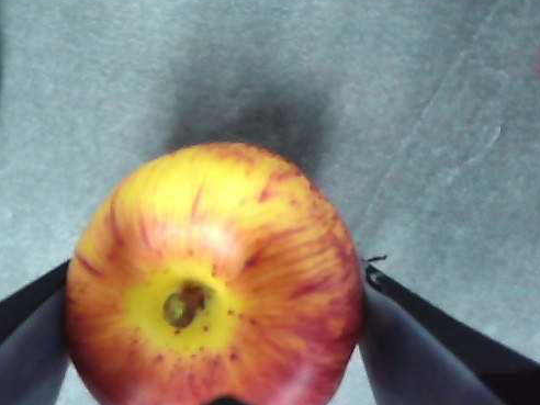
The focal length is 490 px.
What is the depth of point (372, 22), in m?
0.16
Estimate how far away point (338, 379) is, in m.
0.10
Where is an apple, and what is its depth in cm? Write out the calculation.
Location: (213, 284)
Edges: (66, 291), (361, 291)
Apparent size = 361 - 66 = 295 px
True size: about 6.3 cm
Depth = focal length * true size / apparent size = 490 * 6.3 / 295 = 10.5 cm
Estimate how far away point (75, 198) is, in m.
0.17
